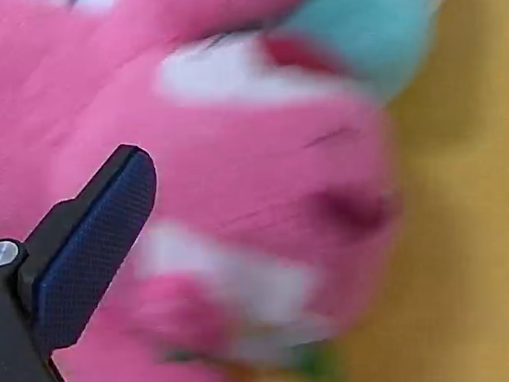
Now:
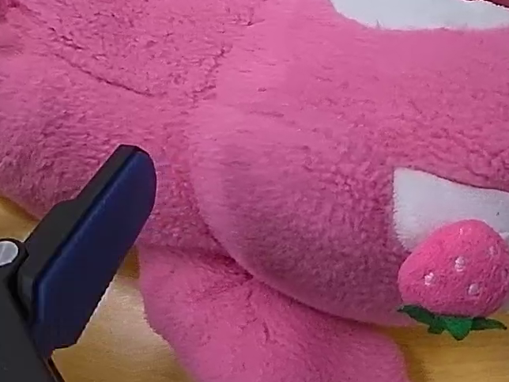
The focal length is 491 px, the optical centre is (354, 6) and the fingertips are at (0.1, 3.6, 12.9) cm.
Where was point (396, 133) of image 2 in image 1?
[168, 194]
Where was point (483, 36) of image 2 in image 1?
[265, 111]
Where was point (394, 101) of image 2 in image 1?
[175, 165]
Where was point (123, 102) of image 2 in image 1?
[7, 146]
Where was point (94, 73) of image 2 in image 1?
out of view
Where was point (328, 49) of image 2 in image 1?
[145, 114]
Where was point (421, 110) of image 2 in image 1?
[192, 176]
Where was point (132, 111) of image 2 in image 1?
[13, 153]
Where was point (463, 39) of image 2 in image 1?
[247, 112]
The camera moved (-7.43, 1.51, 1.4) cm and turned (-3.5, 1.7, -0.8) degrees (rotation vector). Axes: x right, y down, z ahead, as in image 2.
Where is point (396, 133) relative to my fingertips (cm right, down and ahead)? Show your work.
In image 1: (168, 194)
Lens distortion: too large to triangulate
Depth: about 12.7 cm
Right of the camera = (x - centre x) * depth / focal length = (396 - 354) * 12.7 / 491 = 1.1 cm
Down from the camera = (y - centre y) * depth / focal length = (133 - 6) * 12.7 / 491 = 3.3 cm
Offset = (right, down, depth) - fingertips = (1.1, 3.3, 12.7) - (0.1, 3.6, 12.9) = (1.0, -0.3, -0.2) cm
Would closing now pinch that exact spot? yes
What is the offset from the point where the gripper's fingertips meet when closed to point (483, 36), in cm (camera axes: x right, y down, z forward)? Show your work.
In image 1: (265, 111)
Lens distortion: small
Without the rotation = (265, 111) rotated by (3.5, -1.7, 0.8) degrees = (250, 79)
Disparity in x = 250 - 483 = -233 px
Pixels from centre = 250 - 354 = -104 px
Depth = (focal length * move right - pixels from centre * move ahead) / disparity = (491 * (-7.43) - (-104) * 1.4) / (-233) = (-3648.13 - (-145.6)) / (-233) = -3502.53 / (-233) = 15.0 cm
Right of the camera: about 4.1 cm
Down from the camera: about 0.9 cm
Offset = (right, down, depth) - fingertips = (4.1, 0.9, 15.0) - (0.1, 3.6, 12.9) = (4.0, -2.7, 2.1) cm
Would closing now pinch that exact spot? no
